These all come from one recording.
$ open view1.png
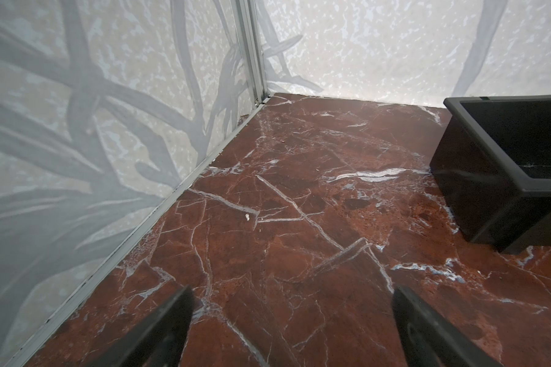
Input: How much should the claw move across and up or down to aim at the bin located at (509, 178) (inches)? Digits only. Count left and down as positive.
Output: -5.8, -1.1
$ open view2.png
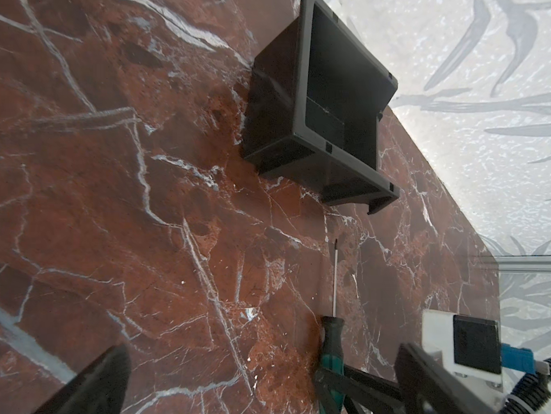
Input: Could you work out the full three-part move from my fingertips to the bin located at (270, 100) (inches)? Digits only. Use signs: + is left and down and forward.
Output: -0.4, -2.3, 6.8
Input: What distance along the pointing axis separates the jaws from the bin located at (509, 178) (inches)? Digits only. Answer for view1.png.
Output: 2.4
